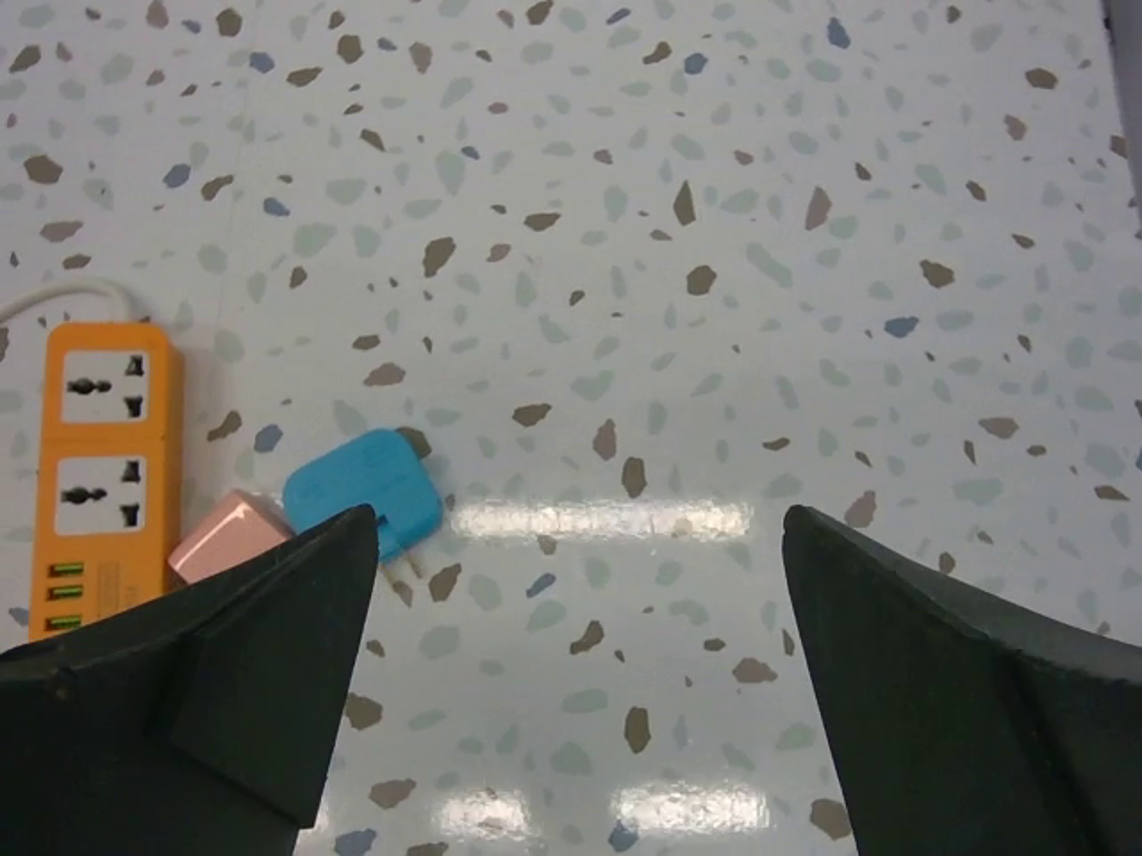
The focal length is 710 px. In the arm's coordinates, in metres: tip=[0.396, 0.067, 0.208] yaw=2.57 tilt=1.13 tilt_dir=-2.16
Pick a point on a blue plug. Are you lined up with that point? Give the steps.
Blue plug: at (375, 471)
Spot straight below the gripper: (570, 578)
Gap right in the image ≈ -0.092 m
Gap up in the image ≈ 0.049 m
Image right, in the arm's axes = (cos(yaw), sin(yaw)) = (cos(2.57), sin(2.57)) = (-0.841, 0.541)
Image up, in the arm's axes = (-sin(yaw), cos(yaw)) = (-0.541, -0.841)
Move = gap right * image right + gap up * image up = -0.092 * (-0.841, 0.541) + 0.049 * (-0.541, -0.841) = (0.051, -0.091) m
Target = tip + move = (0.396, 0.067) + (0.051, -0.091) = (0.447, -0.024) m
Length of the move = sqrt(0.051^2 + (-0.091)^2) = 0.104 m
Lined up (within 0.02 m)? 0.104 >= 0.02, so no
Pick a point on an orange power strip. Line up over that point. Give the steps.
Orange power strip: at (113, 378)
Spot straight below the gripper: (570, 578)
Gap right in the image ≈ -0.208 m
Gap up in the image ≈ 0.087 m
Image right, in the arm's axes = (cos(yaw), sin(yaw)) = (cos(2.57), sin(2.57)) = (-0.841, 0.541)
Image up, in the arm's axes = (-sin(yaw), cos(yaw)) = (-0.541, -0.841)
Move = gap right * image right + gap up * image up = -0.208 * (-0.841, 0.541) + 0.087 * (-0.541, -0.841) = (0.128, -0.186) m
Target = tip + move = (0.396, 0.067) + (0.128, -0.186) = (0.524, -0.119) m
Length of the move = sqrt(0.128^2 + (-0.186)^2) = 0.226 m
Lined up already (within 0.02 m)? 0.226 >= 0.02, so no
